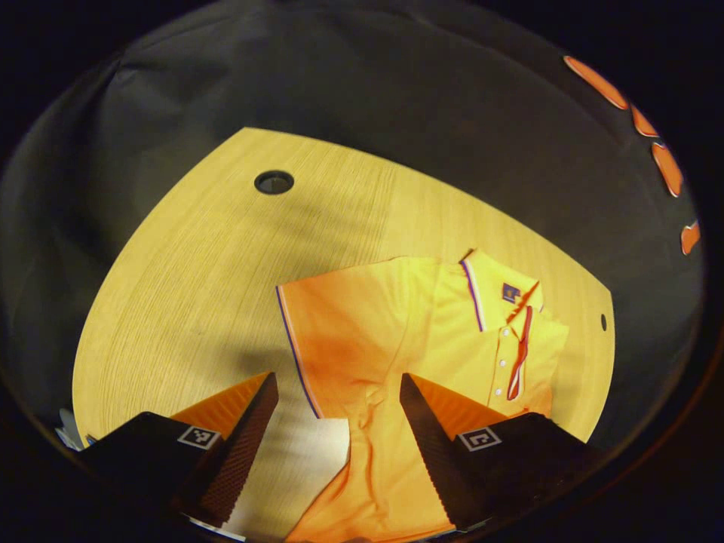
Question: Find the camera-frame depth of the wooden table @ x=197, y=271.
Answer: Approximately 22.5cm.

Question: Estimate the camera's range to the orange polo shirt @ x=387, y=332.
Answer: 25.5cm from the camera.

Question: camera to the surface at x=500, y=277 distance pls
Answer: I'd say 33.3cm.

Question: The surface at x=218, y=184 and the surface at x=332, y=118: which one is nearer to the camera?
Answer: The surface at x=218, y=184 is the nearer one.

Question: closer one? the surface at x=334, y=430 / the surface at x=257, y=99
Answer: Should be the surface at x=334, y=430.

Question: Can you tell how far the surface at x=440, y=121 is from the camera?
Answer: About 29.7cm.

